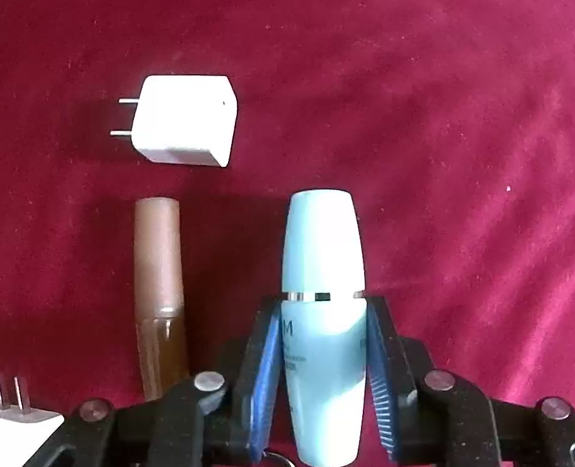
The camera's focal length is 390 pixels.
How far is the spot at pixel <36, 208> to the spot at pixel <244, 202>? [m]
0.093 meters
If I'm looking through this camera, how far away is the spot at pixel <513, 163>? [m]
0.134 meters
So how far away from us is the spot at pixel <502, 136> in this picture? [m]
0.136 meters
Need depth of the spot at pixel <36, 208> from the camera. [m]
0.142 meters
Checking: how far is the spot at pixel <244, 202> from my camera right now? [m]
0.137 meters
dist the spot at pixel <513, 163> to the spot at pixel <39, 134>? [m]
0.205 meters
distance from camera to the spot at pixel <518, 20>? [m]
0.145 meters
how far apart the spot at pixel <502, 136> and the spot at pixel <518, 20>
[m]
0.071 meters
